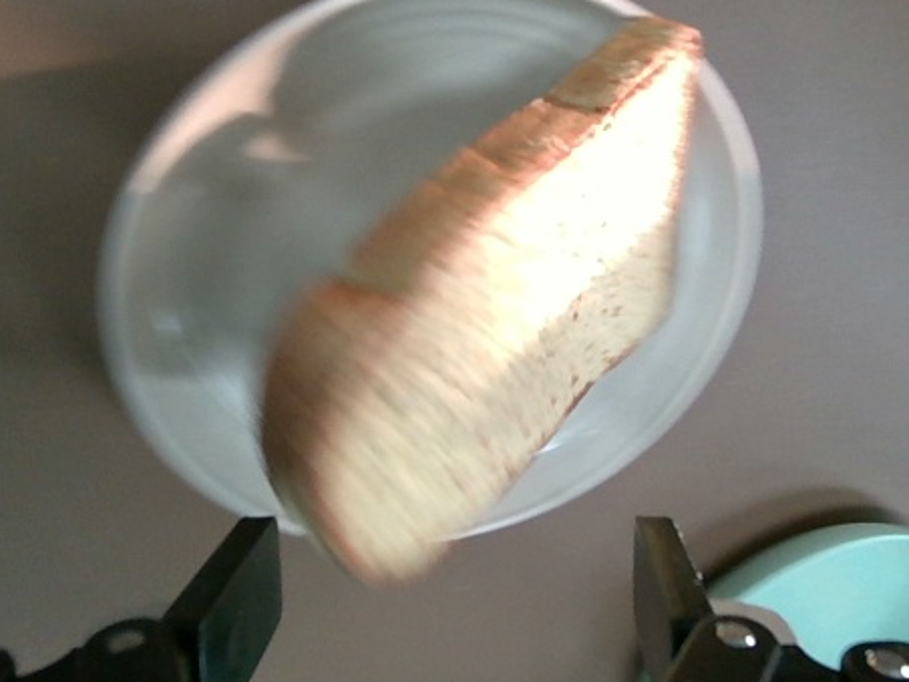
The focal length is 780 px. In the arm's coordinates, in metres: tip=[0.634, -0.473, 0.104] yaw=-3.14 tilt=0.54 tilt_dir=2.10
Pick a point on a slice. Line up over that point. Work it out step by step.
Slice: pixel (425, 373)
Spot straight below the gripper: (445, 510)
Error right in the image: about -0.001 m
Error up in the image: about 0.035 m
Image right, in the arm's axes = (cos(yaw), sin(yaw)) = (cos(-3.14), sin(-3.14)) = (-1.000, -0.002)
Image up, in the arm's axes = (-sin(yaw), cos(yaw)) = (0.002, -1.000)
Move = error right * image right + error up * image up = -0.001 * (-1.000, -0.002) + 0.035 * (0.002, -1.000) = (0.001, -0.035) m
Goal = tip + move = (0.634, -0.473) + (0.001, -0.035) = (0.635, -0.508) m
Length of the move = sqrt(0.001^2 + (-0.035)^2) = 0.035 m
Lined up before the move (within 0.02 m)? 0.035 >= 0.02, so no
